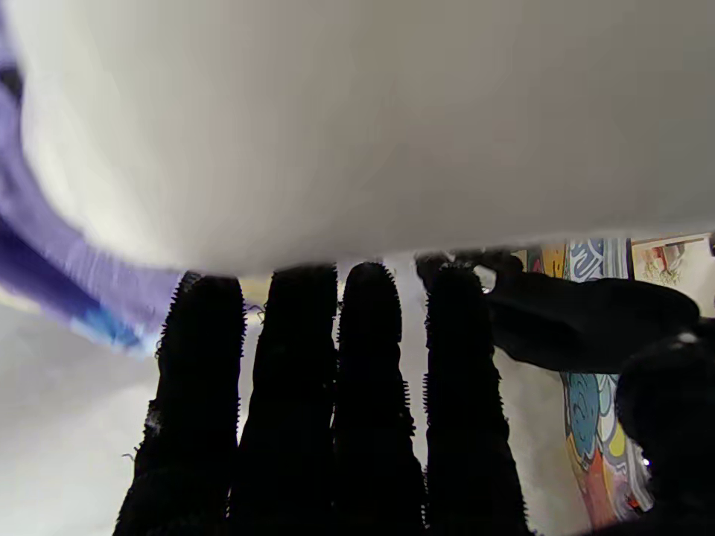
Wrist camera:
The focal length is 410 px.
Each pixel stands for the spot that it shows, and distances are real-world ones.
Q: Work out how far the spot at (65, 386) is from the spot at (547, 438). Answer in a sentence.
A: The straight-line distance between the spot at (65, 386) and the spot at (547, 438) is 1004 millimeters.
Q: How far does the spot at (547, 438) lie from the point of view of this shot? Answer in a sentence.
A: Along the camera's viewing axis, the spot at (547, 438) is 991 millimeters out.
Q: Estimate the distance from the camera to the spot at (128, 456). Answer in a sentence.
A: Relative to the camera, the spot at (128, 456) sits at a depth of 578 millimeters.
